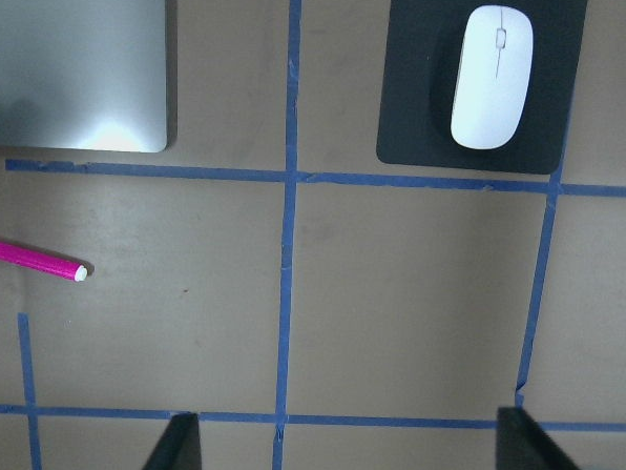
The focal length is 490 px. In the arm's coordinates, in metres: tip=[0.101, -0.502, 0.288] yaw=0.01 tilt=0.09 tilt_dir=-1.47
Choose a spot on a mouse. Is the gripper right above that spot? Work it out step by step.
Mouse: at (497, 49)
Going straight down, the gripper lands at: (320, 250)
Error right in the picture ≈ 0.145 m
Error up in the picture ≈ 0.169 m
Picture right, in the arm's axes = (cos(yaw), sin(yaw)) = (cos(0.01), sin(0.01)) = (1.000, 0.010)
Picture up, in the arm's axes = (-sin(yaw), cos(yaw)) = (-0.010, 1.000)
Move = error right × picture right + error up × picture up = 0.145 × (1.000, 0.010) + 0.169 × (-0.010, 1.000) = (0.143, 0.170) m
Goal = tip + move = (0.101, -0.502) + (0.143, 0.170) = (0.244, -0.332) m
Distance to move = √(0.143² + 0.170²) = 0.222 m
Lined up (within 0.02 m)? 0.222 ≥ 0.02, so no
